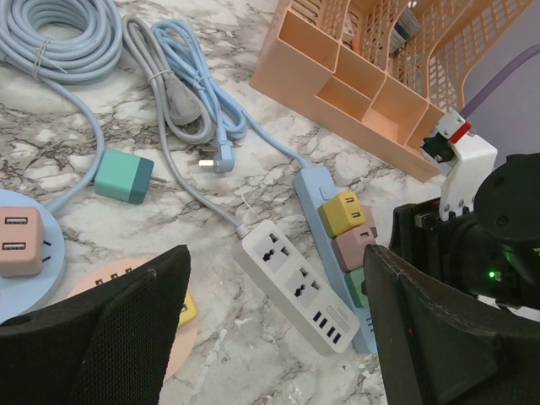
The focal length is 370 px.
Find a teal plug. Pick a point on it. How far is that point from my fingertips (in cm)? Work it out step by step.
Where the fingertips would meet: at (276, 252), depth ≈ 14.9 cm
Teal plug: at (123, 178), depth ≈ 34.0 cm
Ahead = object depth - fingertip depth = 34.0 - 14.9 = 19.1 cm
Right of the fingertips ≈ -15.2 cm
Down from the fingertips ≈ -4.5 cm
Total distance = √(ahead² + right² + down²) = √(19.1² + (-15.2)² + (-4.5)²) = 24.8 cm
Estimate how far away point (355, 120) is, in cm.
51.6
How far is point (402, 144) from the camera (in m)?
0.551
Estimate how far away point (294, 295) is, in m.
0.381
